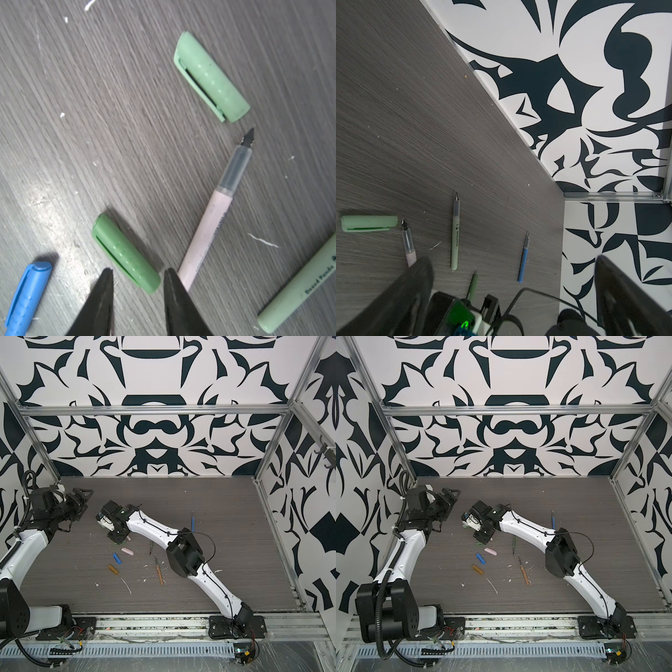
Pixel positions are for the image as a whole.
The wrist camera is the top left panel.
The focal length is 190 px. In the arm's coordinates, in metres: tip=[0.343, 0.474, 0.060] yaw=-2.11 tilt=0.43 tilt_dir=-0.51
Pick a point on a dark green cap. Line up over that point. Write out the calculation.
Dark green cap: at (126, 253)
Where the gripper would land: (138, 249)
Gap right in the image ≈ -0.008 m
Gap up in the image ≈ 0.000 m
Image right, in the arm's axes = (cos(yaw), sin(yaw)) = (cos(-2.11), sin(-2.11)) = (-0.513, -0.858)
Image up, in the arm's axes = (-sin(yaw), cos(yaw)) = (0.858, -0.513)
Move = gap right × image right + gap up × image up = -0.008 × (-0.513, -0.858) + 0.000 × (0.858, -0.513) = (0.004, 0.007) m
New position = tip + move = (0.343, 0.474) + (0.004, 0.007) = (0.347, 0.481) m
Distance to move = √(0.004² + 0.007²) = 0.008 m
Lined up already (within 0.02 m)? 0.008 < 0.02, so yes
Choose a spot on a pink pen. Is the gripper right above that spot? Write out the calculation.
Pink pen: at (211, 224)
Where the gripper would land: (138, 249)
Gap right in the image ≈ 0.047 m
Gap up in the image ≈ 0.017 m
Image right, in the arm's axes = (cos(yaw), sin(yaw)) = (cos(-2.11), sin(-2.11)) = (-0.513, -0.858)
Image up, in the arm's axes = (-sin(yaw), cos(yaw)) = (0.858, -0.513)
Move = gap right × image right + gap up × image up = 0.047 × (-0.513, -0.858) + 0.017 × (0.858, -0.513) = (-0.010, -0.049) m
New position = tip + move = (0.343, 0.474) + (-0.010, -0.049) = (0.333, 0.425) m
Distance to move = √((-0.010)² + (-0.049)²) = 0.050 m
Lined up (within 0.02 m)? 0.050 ≥ 0.02, so no
